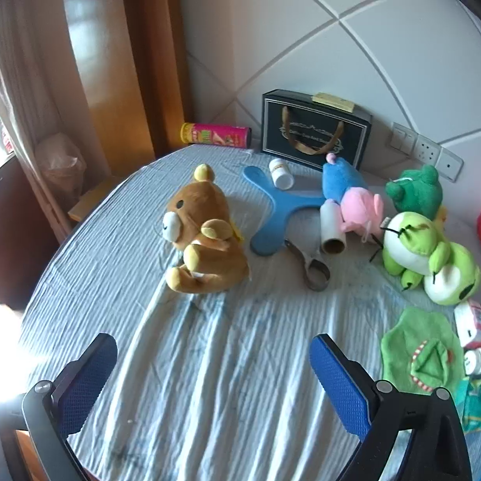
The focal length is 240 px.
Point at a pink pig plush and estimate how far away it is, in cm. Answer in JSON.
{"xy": [362, 208], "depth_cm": 34.6}
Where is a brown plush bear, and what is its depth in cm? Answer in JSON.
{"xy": [215, 240], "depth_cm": 30.7}
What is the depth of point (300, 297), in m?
0.356
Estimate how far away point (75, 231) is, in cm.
49.0
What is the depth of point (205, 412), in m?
0.267
